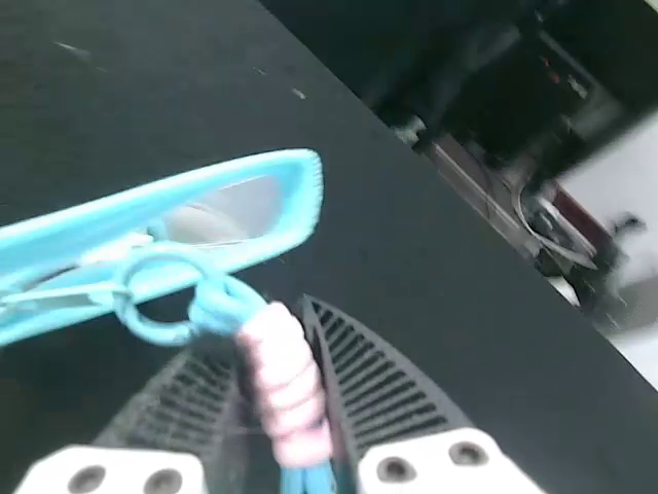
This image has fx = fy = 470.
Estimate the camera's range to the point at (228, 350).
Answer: 10.9 cm
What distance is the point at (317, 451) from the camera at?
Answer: 11.0 cm
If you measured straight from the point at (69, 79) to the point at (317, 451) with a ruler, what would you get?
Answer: 34.9 cm
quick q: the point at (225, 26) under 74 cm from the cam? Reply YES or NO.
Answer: YES
